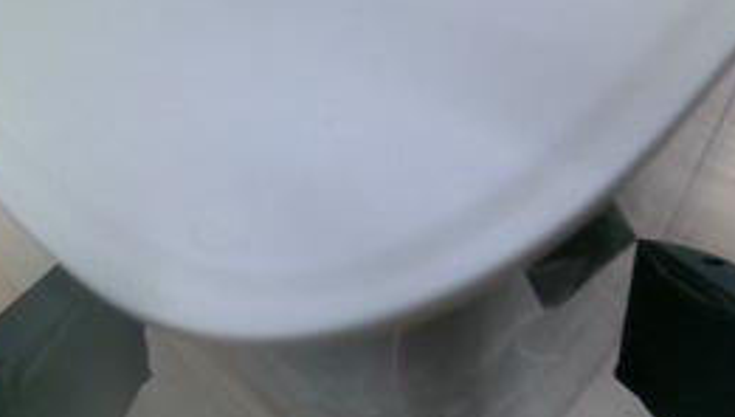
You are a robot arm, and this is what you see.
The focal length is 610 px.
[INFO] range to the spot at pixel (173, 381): 7 inches
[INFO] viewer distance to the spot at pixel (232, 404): 7 inches
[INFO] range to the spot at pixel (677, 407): 4 inches
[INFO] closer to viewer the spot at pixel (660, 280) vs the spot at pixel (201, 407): the spot at pixel (660, 280)
